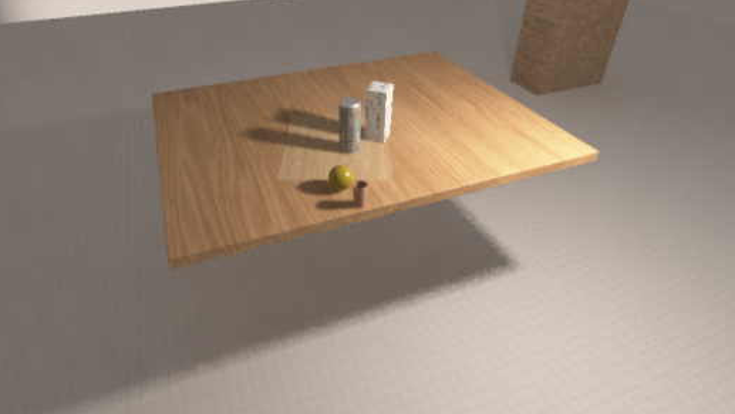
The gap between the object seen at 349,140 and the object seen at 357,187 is 7.4 inches.
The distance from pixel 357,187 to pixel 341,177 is 1.7 inches.
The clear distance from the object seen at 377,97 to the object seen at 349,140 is 1.3 inches.
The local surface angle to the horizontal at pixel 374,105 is 90 degrees.
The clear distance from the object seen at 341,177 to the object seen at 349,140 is 4.5 inches.
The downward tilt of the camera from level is 38 degrees.
